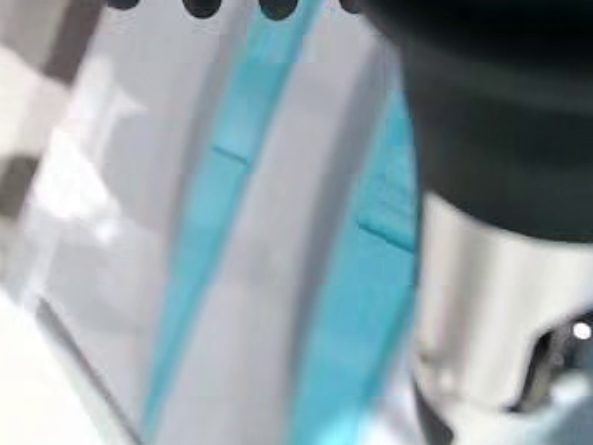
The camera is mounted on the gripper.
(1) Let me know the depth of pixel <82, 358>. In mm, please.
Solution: approx. 335 millimetres
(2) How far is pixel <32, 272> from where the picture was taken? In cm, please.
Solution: approx. 41.3 centimetres
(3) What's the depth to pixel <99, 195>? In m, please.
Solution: approx. 0.365 metres
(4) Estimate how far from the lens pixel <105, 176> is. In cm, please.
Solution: approx. 36.7 centimetres
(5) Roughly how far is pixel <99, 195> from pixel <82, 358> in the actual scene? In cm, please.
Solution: approx. 11.1 centimetres
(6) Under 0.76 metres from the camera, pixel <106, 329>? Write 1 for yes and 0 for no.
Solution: 1
